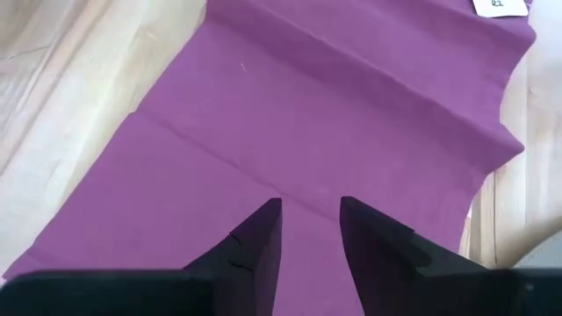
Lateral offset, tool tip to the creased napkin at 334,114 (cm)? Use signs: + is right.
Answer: +2.7
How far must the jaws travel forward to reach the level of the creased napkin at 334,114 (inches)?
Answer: 4.3
